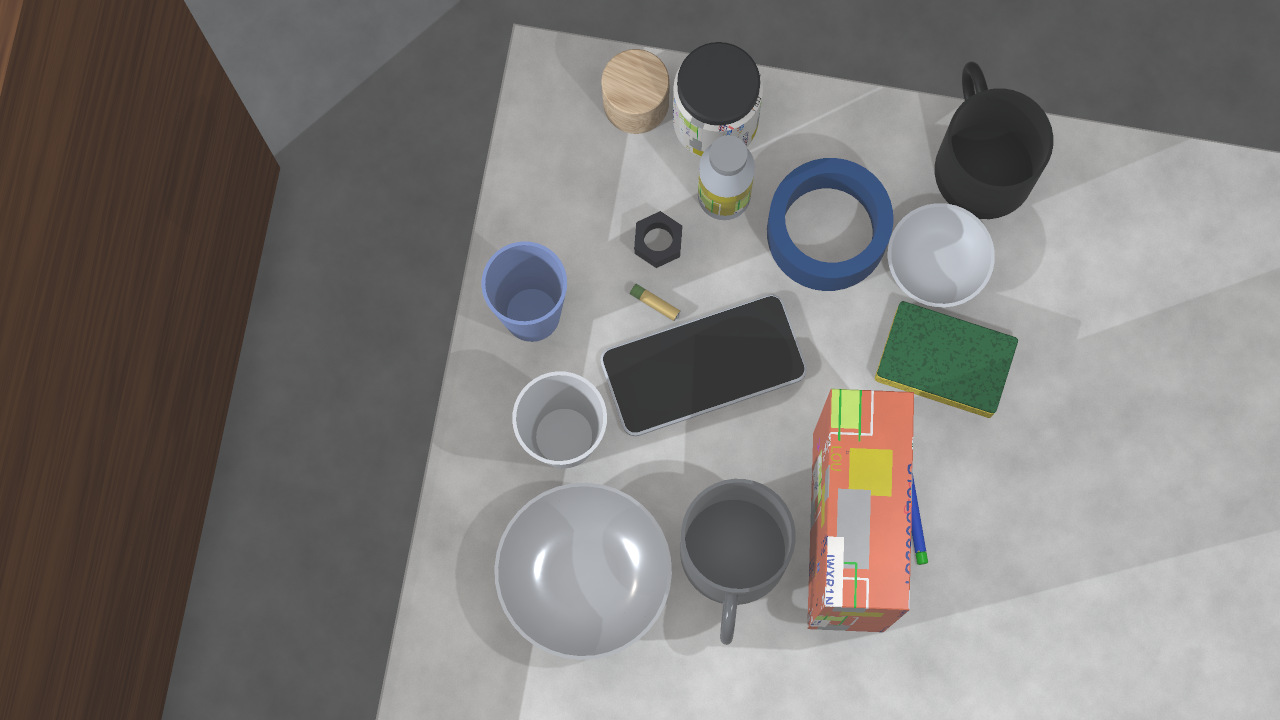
Input: Find the depth of the bowl near (583, 571). Answer in m.
Output: Depth: 1.90 m.
Input: Determine whether the nut near (658, 223) is located at a distance greater than 1 m from the camera. Yes or no?
Output: Yes.
Input: please estimate depth for the box near (861, 511)
Answer in m.
Output: That's 1.71 m.
